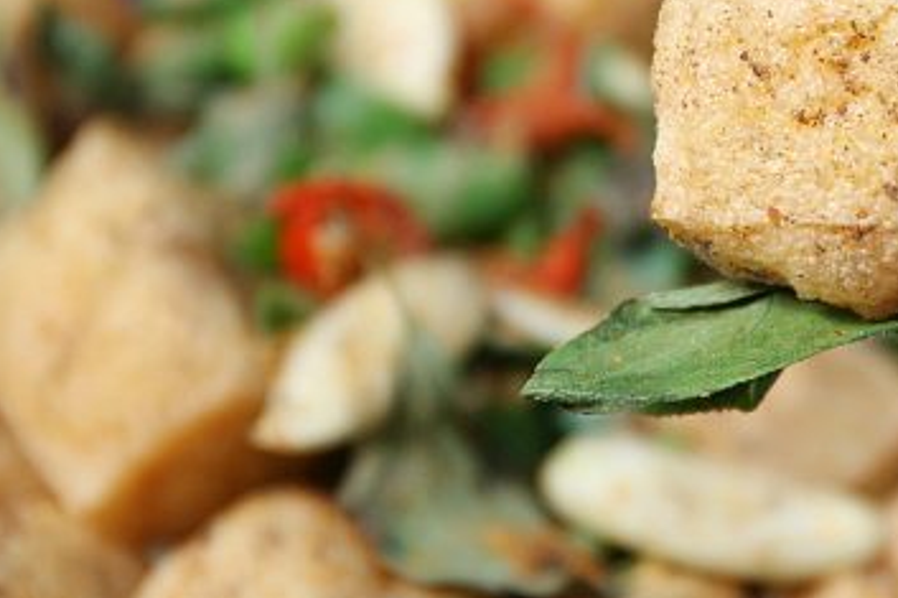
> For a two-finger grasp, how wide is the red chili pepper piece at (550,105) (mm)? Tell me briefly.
About 12 mm.
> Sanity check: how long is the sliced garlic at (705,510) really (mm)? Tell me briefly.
around 31 mm
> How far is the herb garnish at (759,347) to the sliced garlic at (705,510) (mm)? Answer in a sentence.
It comes to 64 mm.
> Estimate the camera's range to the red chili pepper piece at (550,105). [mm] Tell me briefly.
Roughly 401 mm from the viewpoint.
